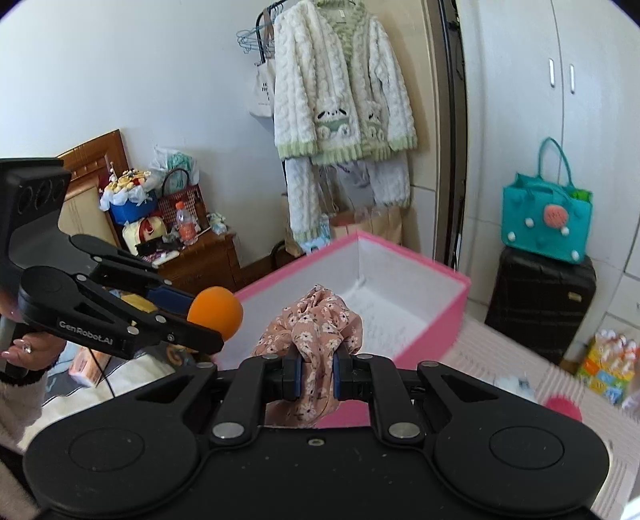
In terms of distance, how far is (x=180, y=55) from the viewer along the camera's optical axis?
97.7cm

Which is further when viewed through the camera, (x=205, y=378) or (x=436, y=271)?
(x=436, y=271)

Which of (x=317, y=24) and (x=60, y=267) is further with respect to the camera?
(x=317, y=24)

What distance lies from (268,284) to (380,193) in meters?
1.033

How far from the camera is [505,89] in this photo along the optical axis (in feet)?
2.222

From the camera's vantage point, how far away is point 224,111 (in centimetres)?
125.1

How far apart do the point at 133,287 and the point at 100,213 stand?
1097 millimetres

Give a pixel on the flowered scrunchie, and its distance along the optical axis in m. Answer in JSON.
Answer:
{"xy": [316, 320], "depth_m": 0.145}

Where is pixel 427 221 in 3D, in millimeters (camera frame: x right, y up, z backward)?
(519, 262, -1313)

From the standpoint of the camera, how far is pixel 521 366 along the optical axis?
33.4 cm

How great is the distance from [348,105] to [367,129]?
0.127 meters

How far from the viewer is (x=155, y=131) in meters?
1.096

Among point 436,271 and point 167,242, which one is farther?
point 167,242

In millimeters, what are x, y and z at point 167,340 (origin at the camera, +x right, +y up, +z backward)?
(-95, -40, -172)

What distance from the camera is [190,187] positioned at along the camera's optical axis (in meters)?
1.219

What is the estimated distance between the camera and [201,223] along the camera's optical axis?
1169 millimetres

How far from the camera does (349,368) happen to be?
4.08 inches

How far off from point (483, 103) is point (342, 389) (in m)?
1.069
